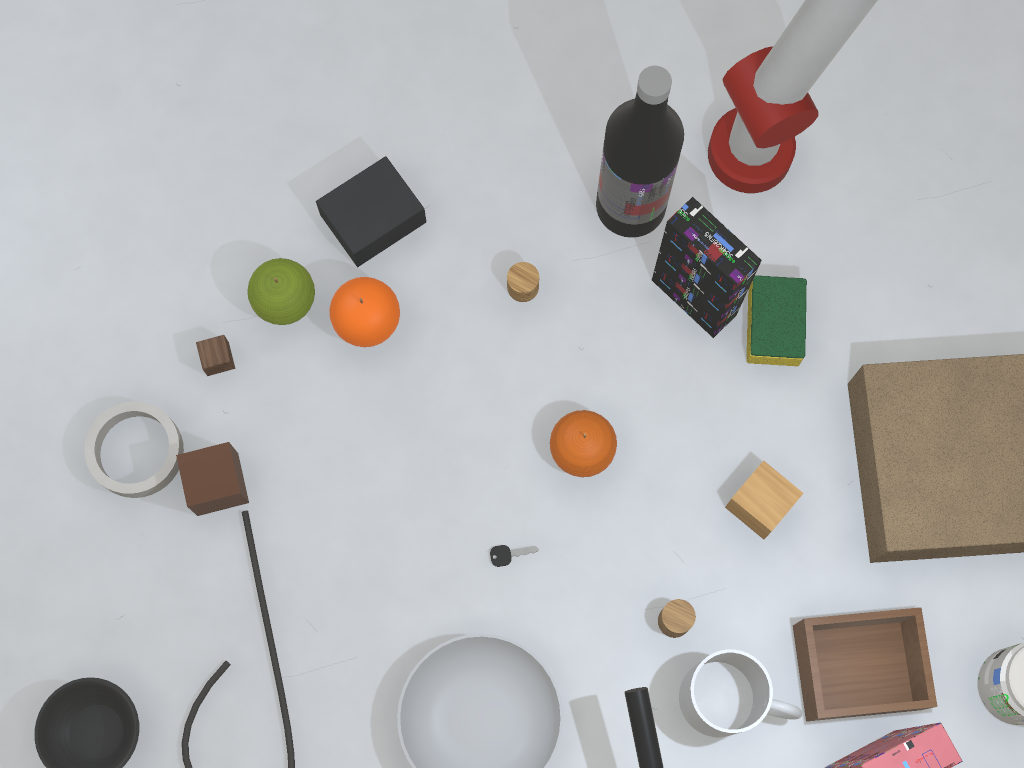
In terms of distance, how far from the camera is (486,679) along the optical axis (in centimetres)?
155.6

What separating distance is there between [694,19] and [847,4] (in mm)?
394

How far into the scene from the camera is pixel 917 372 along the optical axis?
61.39 inches

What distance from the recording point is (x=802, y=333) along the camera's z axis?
161.2 cm

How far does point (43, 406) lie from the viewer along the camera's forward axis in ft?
5.356

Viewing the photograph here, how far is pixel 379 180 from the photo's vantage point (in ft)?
5.413

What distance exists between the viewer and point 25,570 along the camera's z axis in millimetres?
1589

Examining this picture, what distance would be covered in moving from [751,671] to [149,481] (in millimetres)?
629

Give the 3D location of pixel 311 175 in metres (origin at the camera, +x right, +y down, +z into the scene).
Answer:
(-0.217, -0.226, 1.698)

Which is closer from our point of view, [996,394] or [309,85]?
[996,394]

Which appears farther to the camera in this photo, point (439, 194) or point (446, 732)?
point (439, 194)

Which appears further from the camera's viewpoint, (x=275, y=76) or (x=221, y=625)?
(x=275, y=76)

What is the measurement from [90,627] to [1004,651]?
90.1 centimetres

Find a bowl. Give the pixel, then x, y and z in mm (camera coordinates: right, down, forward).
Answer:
(480, 707), at (-31, 320, 1549)

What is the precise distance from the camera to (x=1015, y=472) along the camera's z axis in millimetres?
1533

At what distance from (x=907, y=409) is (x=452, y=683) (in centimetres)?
52.6

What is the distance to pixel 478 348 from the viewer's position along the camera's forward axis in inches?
64.86

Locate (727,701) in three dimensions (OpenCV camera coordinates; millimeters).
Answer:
(213, 314, 1550)

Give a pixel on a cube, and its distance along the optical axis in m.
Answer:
[212,479], 1.557 m
